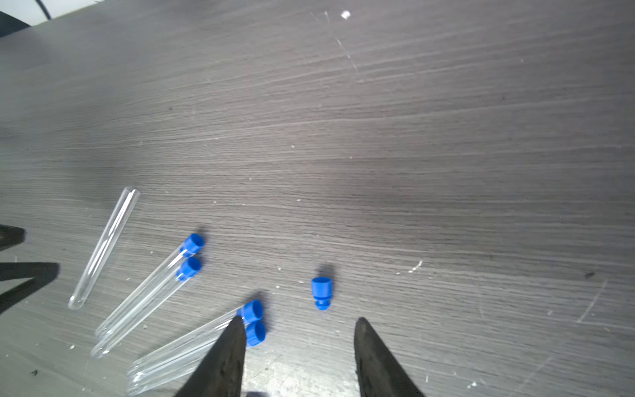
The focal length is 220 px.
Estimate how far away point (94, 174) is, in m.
0.304
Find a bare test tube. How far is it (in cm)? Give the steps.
Position in the image: (103, 247)
Endpoints: (73, 309), (133, 188)
Span in pixels = √((133 − 73)² + (309 − 188)²) = 135 px
True span ≈ 15.9 cm
Depth = focal length × true span ÷ span in pixels = 220 × 15.9 ÷ 135 = 25.9 cm
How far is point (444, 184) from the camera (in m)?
0.165
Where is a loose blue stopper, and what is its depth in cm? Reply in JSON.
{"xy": [322, 292], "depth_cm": 17.0}
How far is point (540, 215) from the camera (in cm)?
14.4
